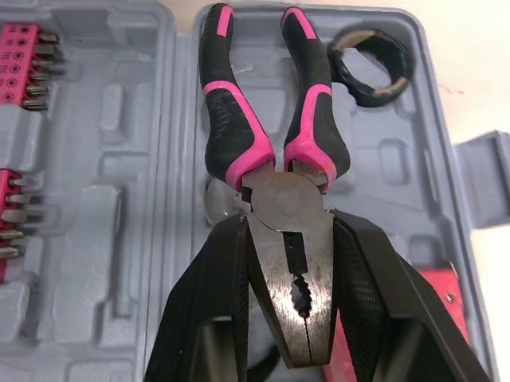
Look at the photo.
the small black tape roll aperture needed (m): 0.045
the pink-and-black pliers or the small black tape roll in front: pink-and-black pliers
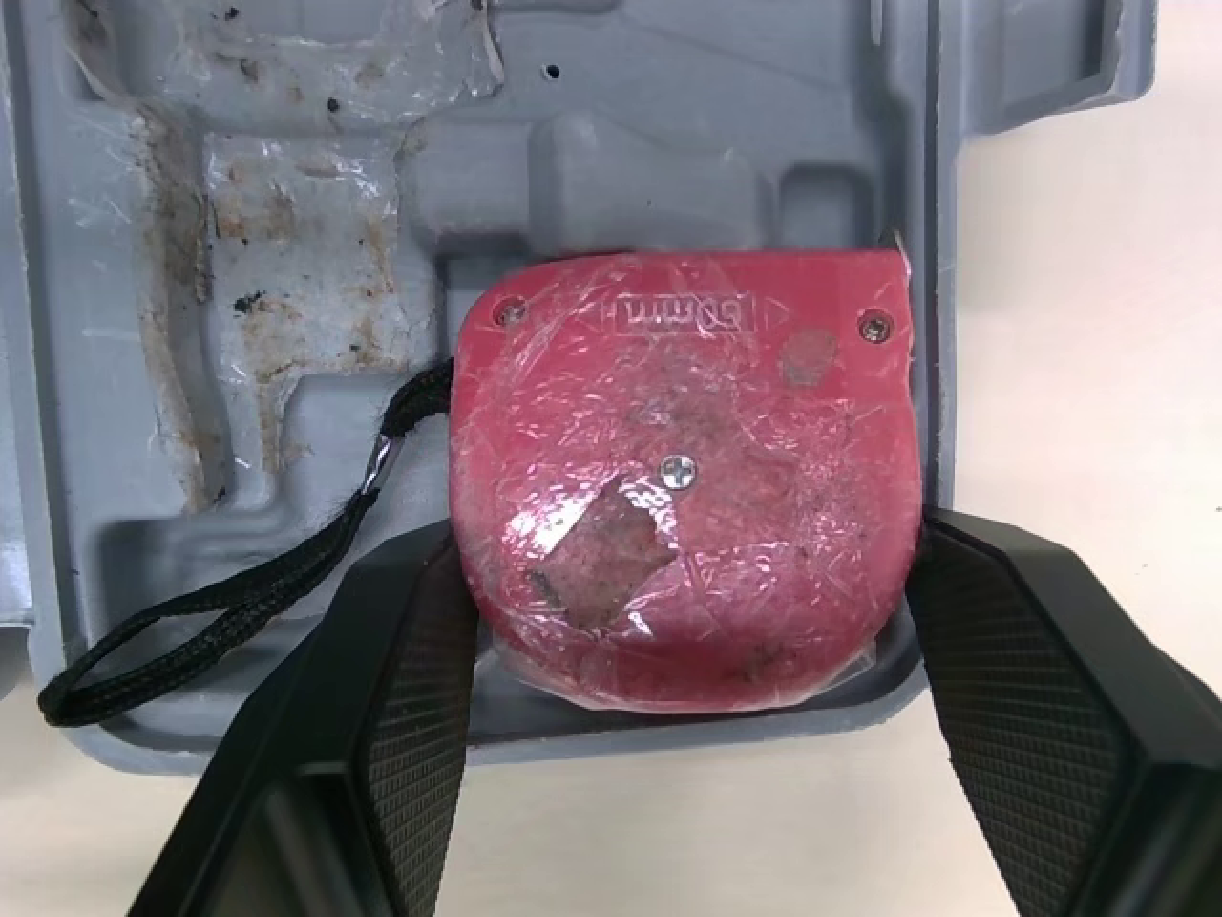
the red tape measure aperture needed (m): 0.057
